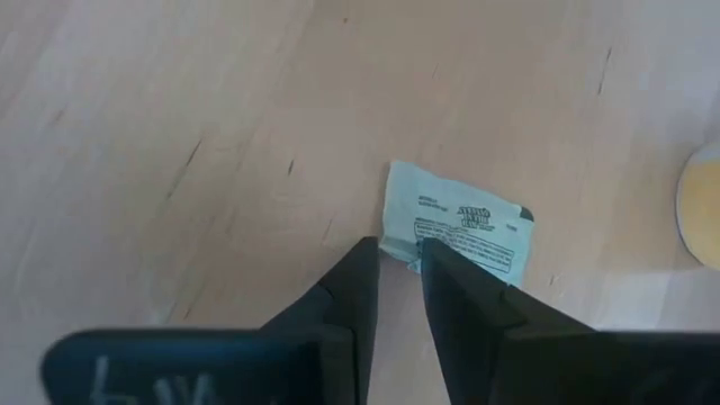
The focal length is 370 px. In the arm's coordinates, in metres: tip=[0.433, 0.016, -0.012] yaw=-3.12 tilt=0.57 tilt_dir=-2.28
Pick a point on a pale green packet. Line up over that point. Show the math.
Pale green packet: pixel (439, 208)
Spot straight below the gripper: (395, 264)
Gap right in the image ~ 0.008 m
Gap up in the image ~ 0.016 m
Image right, in the arm's axes = (cos(yaw), sin(yaw)) = (cos(-3.12), sin(-3.12)) = (-1.000, -0.022)
Image up, in the arm's axes = (-sin(yaw), cos(yaw)) = (0.022, -1.000)
Move = gap right * image right + gap up * image up = 0.008 * (-1.000, -0.022) + 0.016 * (0.022, -1.000) = (-0.008, -0.016) m
Target = tip + move = (0.433, 0.016) + (-0.008, -0.016) = (0.425, 0.000) m
Distance to move = sqrt((-0.008)**2 + (-0.016)**2) = 0.018 m
Lined up already (within 0.02 m)? 0.018 < 0.02, so yes
